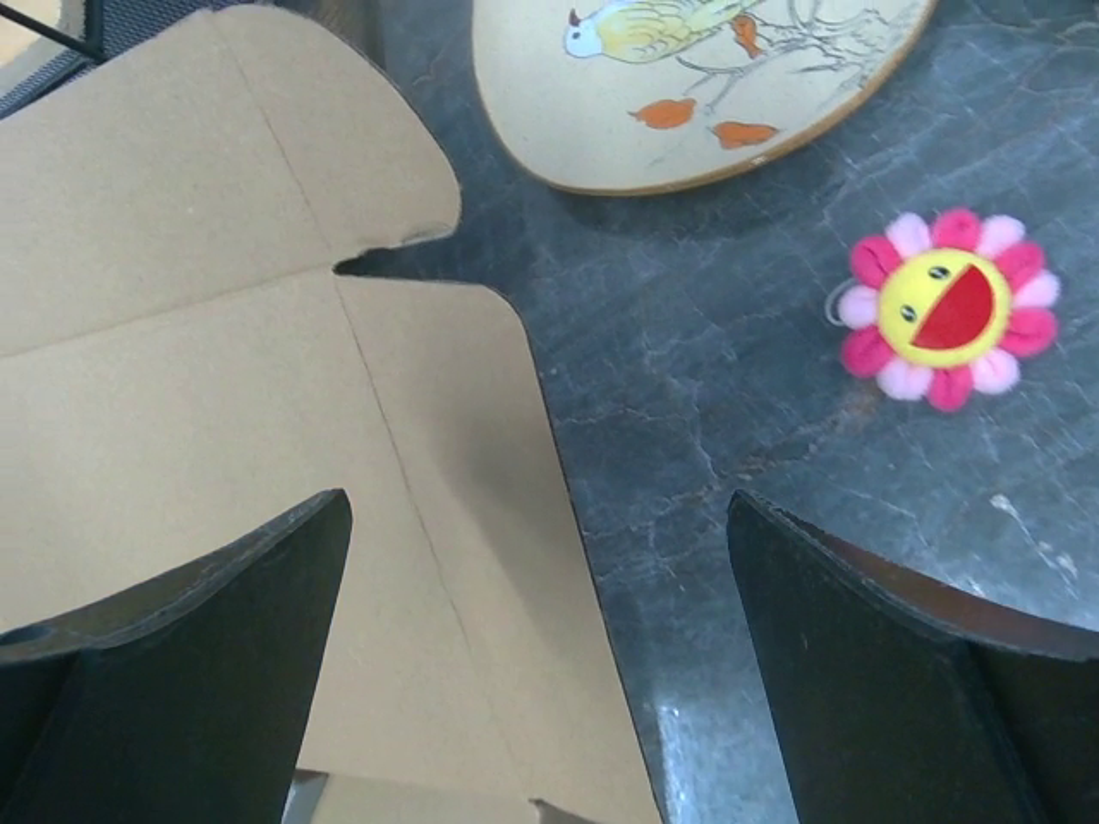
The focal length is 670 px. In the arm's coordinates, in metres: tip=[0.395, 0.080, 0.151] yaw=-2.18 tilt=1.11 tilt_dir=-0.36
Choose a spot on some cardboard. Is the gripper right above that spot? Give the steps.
Cardboard: pixel (196, 376)
Where the gripper would land: (693, 522)
Error right in the picture ≈ -0.110 m
Error up in the picture ≈ 0.041 m
Picture right, in the arm's axes = (cos(yaw), sin(yaw)) = (cos(-2.18), sin(-2.18)) = (-0.572, -0.820)
Picture up, in the arm's axes = (-sin(yaw), cos(yaw)) = (0.820, -0.572)
Move = error right × picture right + error up × picture up = -0.110 × (-0.572, -0.820) + 0.041 × (0.820, -0.572) = (0.097, 0.067) m
Goal = tip + move = (0.395, 0.080) + (0.097, 0.067) = (0.492, 0.147) m
Distance to move = √(0.097² + 0.067²) = 0.118 m
Lined up (within 0.02 m)? 0.118 ≥ 0.02, so no
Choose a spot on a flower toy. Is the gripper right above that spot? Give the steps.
Flower toy: pixel (948, 301)
Where the gripper would land: (693, 522)
Error right in the picture ≈ 0.094 m
Error up in the picture ≈ 0.069 m
Picture right, in the arm's axes = (cos(yaw), sin(yaw)) = (cos(-2.18), sin(-2.18)) = (-0.572, -0.820)
Picture up, in the arm's axes = (-sin(yaw), cos(yaw)) = (0.820, -0.572)
Move = error right × picture right + error up × picture up = 0.094 × (-0.572, -0.820) + 0.069 × (0.820, -0.572) = (0.003, -0.117) m
Goal = tip + move = (0.395, 0.080) + (0.003, -0.117) = (0.398, -0.037) m
Distance to move = √(0.003² + (-0.117)²) = 0.117 m
Lined up (within 0.02 m)? 0.117 ≥ 0.02, so no
